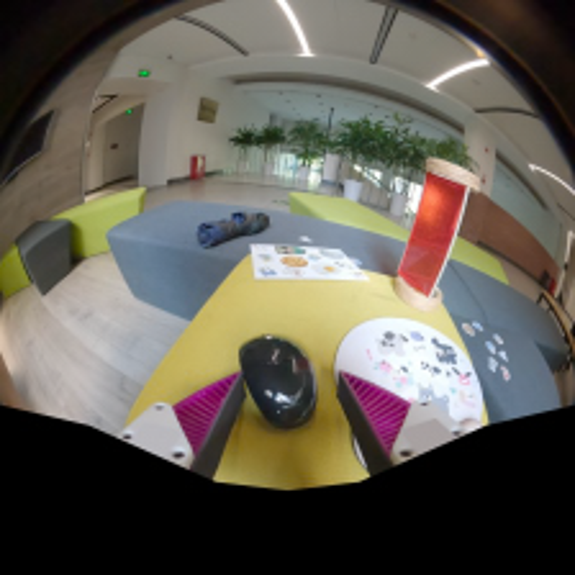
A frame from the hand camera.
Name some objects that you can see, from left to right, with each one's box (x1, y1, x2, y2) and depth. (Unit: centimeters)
1. gray upholstered bench: [108, 200, 565, 370], 60.1 cm
2. red fire extinguisher box: [190, 154, 205, 180], 437.7 cm
3. dark blue rolled fabric: [198, 213, 270, 249], 59.4 cm
4. framed picture: [198, 98, 218, 123], 390.6 cm
5. green potted plant: [228, 126, 257, 172], 539.7 cm
6. white sticker sheet: [252, 244, 370, 280], 41.9 cm
7. green potted plant: [257, 126, 285, 175], 529.4 cm
8. green potted plant: [288, 121, 326, 180], 523.5 cm
9. green upholstered bench: [290, 193, 508, 285], 115.1 cm
10. green potted plant: [329, 116, 375, 200], 307.6 cm
11. white sticker sheet: [334, 318, 483, 421], 23.9 cm
12. green potted plant: [385, 113, 429, 216], 297.3 cm
13. red cylindrical lamp: [395, 159, 480, 311], 29.8 cm

